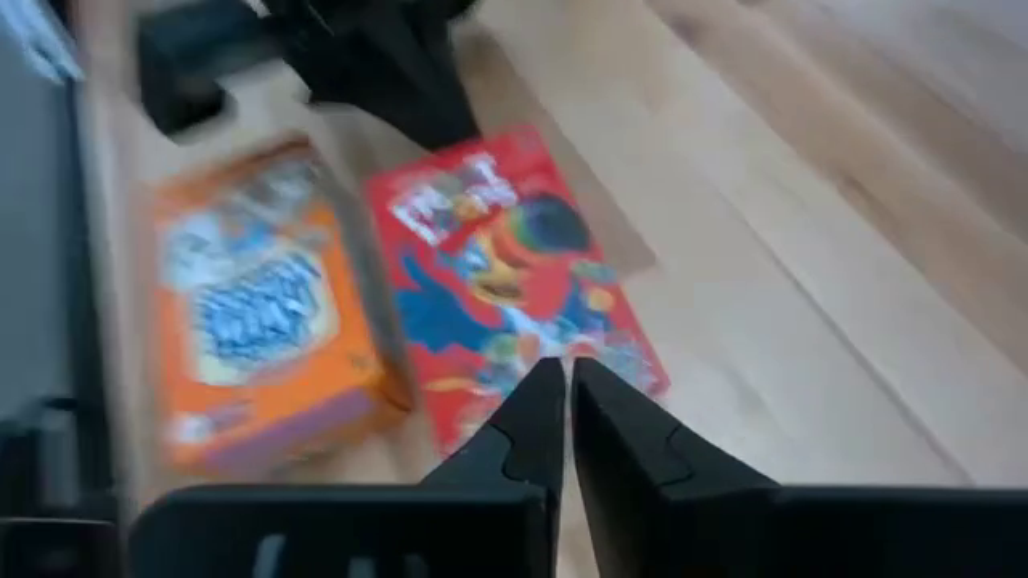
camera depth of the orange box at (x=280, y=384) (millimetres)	171
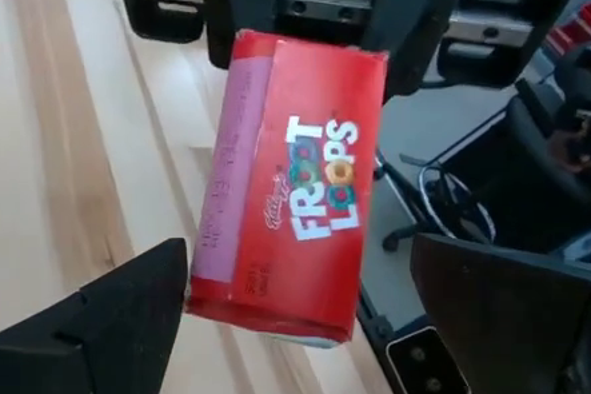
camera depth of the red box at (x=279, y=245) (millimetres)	98
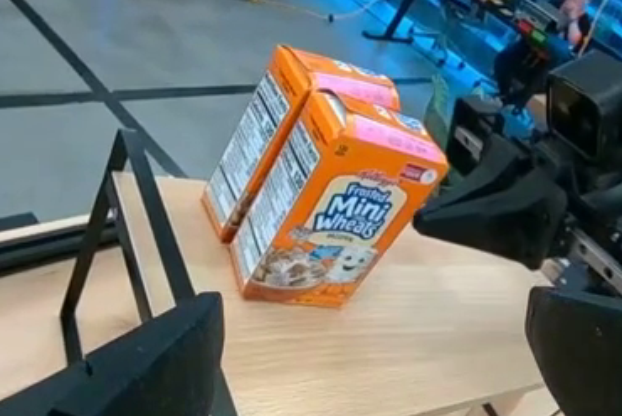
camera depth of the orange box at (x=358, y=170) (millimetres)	276
